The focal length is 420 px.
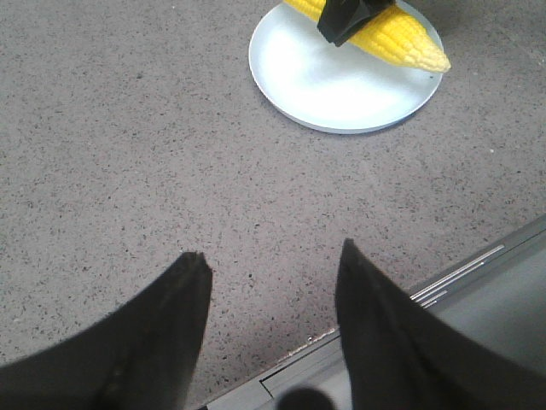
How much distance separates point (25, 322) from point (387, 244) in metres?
0.275

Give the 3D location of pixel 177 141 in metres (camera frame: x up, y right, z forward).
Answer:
(0.040, -0.087, 0.379)

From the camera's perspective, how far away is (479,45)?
42.0 cm

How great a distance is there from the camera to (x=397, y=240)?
0.326 m

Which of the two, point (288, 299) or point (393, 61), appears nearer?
point (288, 299)

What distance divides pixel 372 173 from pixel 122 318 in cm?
29.7

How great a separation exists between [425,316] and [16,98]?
1.453 feet

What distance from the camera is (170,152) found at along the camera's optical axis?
0.373 m

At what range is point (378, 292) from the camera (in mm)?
94

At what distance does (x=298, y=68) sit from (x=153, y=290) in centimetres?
35.0

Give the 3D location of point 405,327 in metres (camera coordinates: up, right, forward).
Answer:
(-0.027, 0.025, 0.080)

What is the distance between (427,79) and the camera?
1.285 ft

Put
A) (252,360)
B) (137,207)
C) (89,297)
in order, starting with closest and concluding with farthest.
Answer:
1. (252,360)
2. (89,297)
3. (137,207)

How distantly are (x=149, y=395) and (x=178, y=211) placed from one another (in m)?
0.272

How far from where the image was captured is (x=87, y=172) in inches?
14.40

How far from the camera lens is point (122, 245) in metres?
0.332

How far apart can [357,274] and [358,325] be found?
0.012m

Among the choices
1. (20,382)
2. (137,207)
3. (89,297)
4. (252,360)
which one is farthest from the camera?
(137,207)

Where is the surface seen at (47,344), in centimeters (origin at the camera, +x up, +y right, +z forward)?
(-11.2, -16.0, 29.8)

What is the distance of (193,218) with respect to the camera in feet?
1.119

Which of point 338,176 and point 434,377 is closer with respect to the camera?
point 434,377

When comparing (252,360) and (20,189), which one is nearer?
(252,360)

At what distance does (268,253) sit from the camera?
1.064 feet
